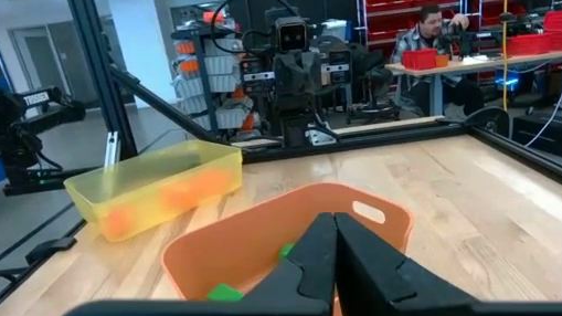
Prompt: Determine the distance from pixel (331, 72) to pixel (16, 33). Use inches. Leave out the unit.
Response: 211.3

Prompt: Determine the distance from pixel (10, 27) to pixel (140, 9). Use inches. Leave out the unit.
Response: 60.8

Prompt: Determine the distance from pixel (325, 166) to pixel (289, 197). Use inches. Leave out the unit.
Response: 11.6

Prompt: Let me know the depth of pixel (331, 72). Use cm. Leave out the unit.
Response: 59.2

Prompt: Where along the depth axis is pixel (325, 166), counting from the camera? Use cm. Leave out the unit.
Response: 67.8

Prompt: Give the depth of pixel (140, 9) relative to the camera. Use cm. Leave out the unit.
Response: 475.0

